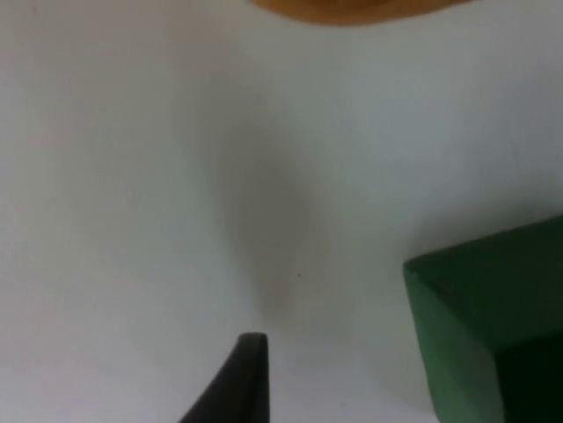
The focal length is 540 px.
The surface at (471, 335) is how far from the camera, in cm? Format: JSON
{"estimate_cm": 11}

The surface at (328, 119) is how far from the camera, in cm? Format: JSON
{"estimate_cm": 13}

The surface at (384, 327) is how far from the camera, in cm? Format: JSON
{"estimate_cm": 15}

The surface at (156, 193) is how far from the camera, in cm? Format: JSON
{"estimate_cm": 13}

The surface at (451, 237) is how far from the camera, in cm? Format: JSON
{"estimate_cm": 14}

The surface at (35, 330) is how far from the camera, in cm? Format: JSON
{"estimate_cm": 14}

